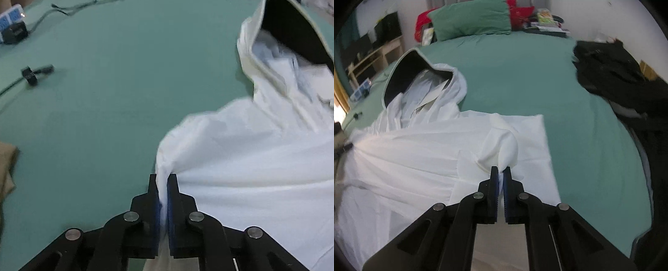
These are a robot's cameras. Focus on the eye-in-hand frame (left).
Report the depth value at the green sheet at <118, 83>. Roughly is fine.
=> Roughly 19 cm.
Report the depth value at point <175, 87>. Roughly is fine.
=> Roughly 19 cm.
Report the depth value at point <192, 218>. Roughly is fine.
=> Roughly 7 cm.
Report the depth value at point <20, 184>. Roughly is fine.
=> Roughly 12 cm.
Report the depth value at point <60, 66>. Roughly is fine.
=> Roughly 21 cm.
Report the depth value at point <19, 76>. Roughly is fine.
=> Roughly 20 cm.
